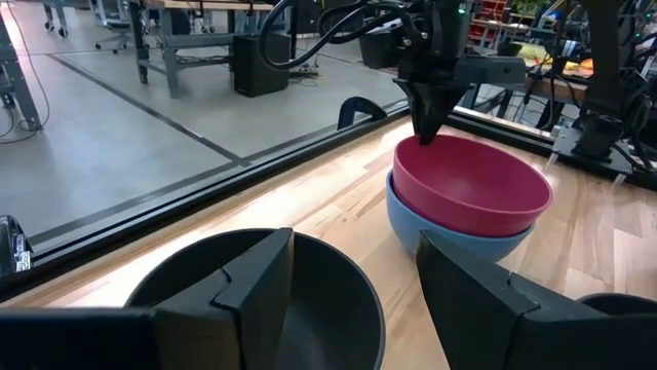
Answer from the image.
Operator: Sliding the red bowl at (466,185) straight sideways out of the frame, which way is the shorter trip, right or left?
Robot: right
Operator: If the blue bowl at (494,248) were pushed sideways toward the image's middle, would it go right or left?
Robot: left
